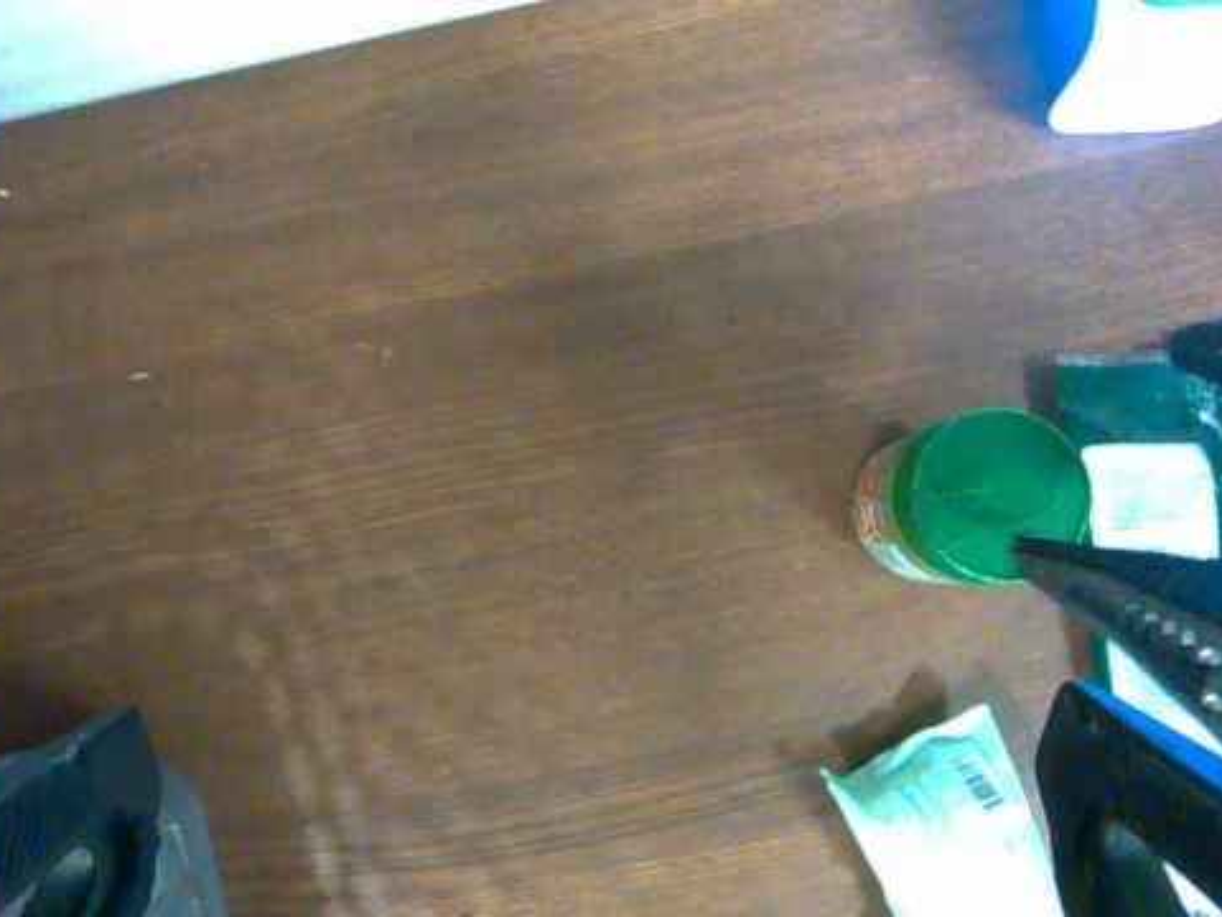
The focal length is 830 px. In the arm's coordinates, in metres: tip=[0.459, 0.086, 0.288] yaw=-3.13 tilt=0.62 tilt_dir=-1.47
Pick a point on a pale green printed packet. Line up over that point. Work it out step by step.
Pale green printed packet: pixel (935, 801)
Spot straight below the gripper: (613, 632)
Error right in the image ≈ 0.133 m
Error up in the image ≈ -0.067 m
Image right, in the arm's axes = (cos(yaw), sin(yaw)) = (cos(-3.13), sin(-3.13)) = (-1.000, -0.012)
Image up, in the arm's axes = (-sin(yaw), cos(yaw)) = (0.012, -1.000)
Move = error right × image right + error up × image up = 0.133 × (-1.000, -0.012) + (-0.067) × (0.012, -1.000) = (-0.134, 0.065) m
New position = tip + move = (0.459, 0.086) + (-0.134, 0.065) = (0.325, 0.151) m
Distance to move = √((-0.134)² + 0.065²) = 0.149 m
Lined up to begin with (within 0.02 m)? 0.149 ≥ 0.02, so no
